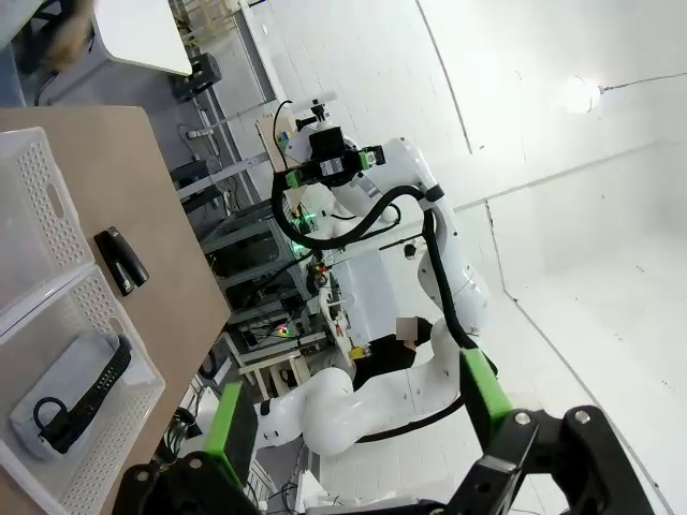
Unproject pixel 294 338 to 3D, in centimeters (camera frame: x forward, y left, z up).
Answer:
(296.6, 39.3, -58.2)

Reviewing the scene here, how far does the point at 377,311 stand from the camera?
270.0 cm

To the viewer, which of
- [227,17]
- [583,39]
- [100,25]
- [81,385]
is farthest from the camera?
[583,39]

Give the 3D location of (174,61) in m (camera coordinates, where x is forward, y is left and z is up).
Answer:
(1.091, 0.569, 0.670)

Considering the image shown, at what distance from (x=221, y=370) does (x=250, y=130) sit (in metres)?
2.391

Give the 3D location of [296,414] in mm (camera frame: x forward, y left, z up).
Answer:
(823, 109, -338)

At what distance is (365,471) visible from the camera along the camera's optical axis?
3.106m

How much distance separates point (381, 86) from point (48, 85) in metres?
3.202

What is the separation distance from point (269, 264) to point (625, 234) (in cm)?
465.6

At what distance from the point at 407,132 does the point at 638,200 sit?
3299 mm

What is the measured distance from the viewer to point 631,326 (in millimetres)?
3122

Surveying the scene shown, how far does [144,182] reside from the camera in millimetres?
772

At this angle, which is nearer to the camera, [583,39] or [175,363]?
[175,363]

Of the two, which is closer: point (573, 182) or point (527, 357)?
point (527, 357)

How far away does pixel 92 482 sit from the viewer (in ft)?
1.132

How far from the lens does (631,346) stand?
2923 mm

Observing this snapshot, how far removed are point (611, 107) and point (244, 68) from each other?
422.4cm

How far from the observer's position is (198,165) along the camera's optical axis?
2.433 meters

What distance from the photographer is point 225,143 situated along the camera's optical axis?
3.701 meters

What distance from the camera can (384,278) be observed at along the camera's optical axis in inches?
103.28

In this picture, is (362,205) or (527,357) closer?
(362,205)

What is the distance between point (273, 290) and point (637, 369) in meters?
3.208

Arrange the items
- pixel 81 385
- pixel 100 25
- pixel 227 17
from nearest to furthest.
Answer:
pixel 81 385
pixel 100 25
pixel 227 17
